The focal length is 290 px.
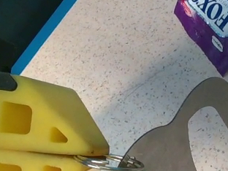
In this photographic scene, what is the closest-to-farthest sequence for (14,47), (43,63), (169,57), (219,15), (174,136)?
1. (174,136)
2. (14,47)
3. (219,15)
4. (169,57)
5. (43,63)

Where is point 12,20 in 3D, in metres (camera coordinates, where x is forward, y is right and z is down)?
(0.631, -0.212, -0.138)

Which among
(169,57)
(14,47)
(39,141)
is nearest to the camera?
(39,141)

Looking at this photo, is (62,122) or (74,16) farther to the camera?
(74,16)

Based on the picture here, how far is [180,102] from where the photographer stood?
1.069 feet

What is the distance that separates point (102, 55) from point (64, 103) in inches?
14.17

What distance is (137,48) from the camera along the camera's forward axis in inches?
16.40

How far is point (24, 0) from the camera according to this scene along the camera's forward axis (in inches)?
24.62

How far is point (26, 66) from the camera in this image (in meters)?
0.63

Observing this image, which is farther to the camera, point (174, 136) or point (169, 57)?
point (169, 57)

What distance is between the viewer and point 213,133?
0.930 ft

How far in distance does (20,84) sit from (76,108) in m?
0.02

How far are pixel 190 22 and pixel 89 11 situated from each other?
0.24 m

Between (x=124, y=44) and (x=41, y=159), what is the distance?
357 mm

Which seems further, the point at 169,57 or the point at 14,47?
the point at 169,57

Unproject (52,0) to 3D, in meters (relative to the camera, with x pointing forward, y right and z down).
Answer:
(0.656, -0.134, -0.189)

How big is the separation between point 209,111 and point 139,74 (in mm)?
123

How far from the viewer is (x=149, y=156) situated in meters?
0.11

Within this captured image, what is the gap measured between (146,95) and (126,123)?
0.04 m

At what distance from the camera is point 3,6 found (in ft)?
2.00

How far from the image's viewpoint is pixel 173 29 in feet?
1.27

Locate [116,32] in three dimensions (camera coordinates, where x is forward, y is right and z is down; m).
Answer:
(0.465, 0.005, -0.085)

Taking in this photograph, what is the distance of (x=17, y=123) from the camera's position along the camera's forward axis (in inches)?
3.96
